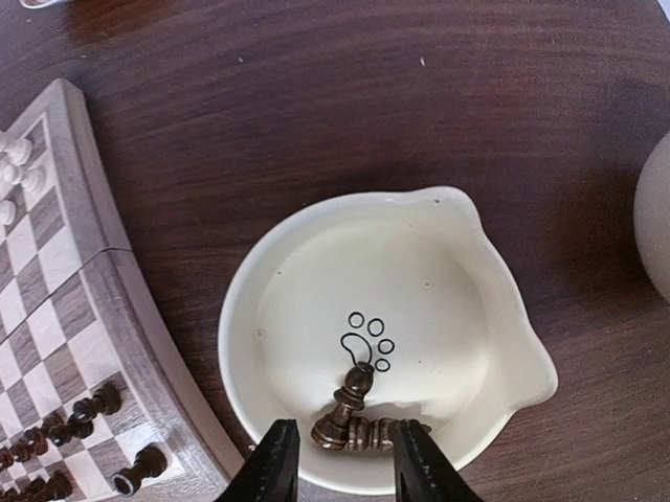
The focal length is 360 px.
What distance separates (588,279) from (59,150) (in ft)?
1.05

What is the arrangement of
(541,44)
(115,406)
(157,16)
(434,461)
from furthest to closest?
1. (157,16)
2. (541,44)
3. (115,406)
4. (434,461)

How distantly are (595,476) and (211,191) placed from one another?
0.946 ft

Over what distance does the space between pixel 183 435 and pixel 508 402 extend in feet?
0.49

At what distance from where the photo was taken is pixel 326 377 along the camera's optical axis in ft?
0.52

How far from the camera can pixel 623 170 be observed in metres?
0.17

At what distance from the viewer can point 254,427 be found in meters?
0.13

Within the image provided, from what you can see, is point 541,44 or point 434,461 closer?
point 434,461

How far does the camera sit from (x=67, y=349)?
0.15 m

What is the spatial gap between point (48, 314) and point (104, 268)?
0.06m

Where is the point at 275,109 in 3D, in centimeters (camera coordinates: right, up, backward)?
(-3.5, 7.6, -18.3)

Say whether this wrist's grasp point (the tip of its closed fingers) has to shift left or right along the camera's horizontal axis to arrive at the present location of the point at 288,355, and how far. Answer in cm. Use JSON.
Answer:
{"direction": "left", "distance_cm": 2.6}

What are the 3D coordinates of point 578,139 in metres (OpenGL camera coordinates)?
(0.140, 0.063, -0.170)

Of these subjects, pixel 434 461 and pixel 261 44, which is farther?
pixel 261 44

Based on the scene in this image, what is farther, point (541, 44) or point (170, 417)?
point (541, 44)

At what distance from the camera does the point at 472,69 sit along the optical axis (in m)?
0.18

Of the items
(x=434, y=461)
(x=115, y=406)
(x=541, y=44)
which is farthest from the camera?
(x=541, y=44)

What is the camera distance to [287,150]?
0.591 feet

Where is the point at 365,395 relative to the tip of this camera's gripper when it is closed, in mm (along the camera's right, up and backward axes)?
(10, -15, -64)

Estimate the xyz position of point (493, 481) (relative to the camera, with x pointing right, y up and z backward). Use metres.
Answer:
(0.086, -0.131, -0.156)

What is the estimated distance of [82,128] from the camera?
179mm

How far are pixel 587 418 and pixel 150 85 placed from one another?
339 mm

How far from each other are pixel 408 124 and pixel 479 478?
19.7cm

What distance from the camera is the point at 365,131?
0.18m

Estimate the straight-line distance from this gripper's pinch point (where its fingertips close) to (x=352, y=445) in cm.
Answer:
5.9

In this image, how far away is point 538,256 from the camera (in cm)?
16.6

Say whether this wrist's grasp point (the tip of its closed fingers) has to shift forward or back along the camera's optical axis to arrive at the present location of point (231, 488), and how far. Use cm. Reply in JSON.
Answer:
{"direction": "back", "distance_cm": 3.5}
